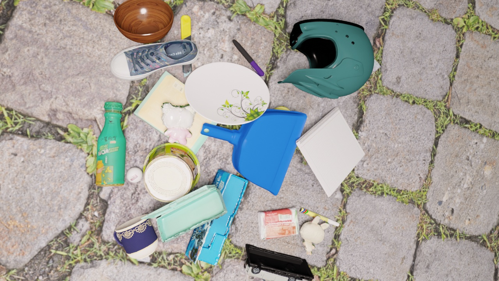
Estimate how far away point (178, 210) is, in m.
0.819
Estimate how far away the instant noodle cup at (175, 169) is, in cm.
89.9
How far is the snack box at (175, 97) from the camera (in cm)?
95.9
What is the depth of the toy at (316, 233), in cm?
103.6
